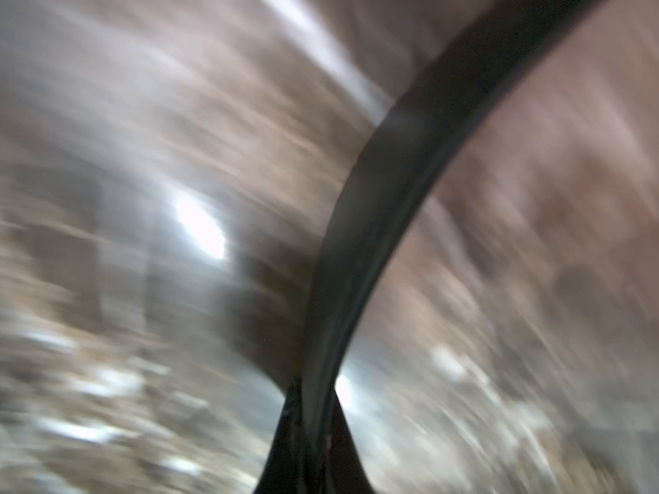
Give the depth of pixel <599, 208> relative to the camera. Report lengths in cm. ~8.1 centimetres
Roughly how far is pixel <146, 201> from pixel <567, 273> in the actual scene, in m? ~0.120 metres
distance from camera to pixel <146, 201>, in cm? ~6.8 centimetres
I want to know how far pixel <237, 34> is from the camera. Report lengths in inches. ~2.3 inches
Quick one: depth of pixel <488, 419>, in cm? ~10.8 centimetres
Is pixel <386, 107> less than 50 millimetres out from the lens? no
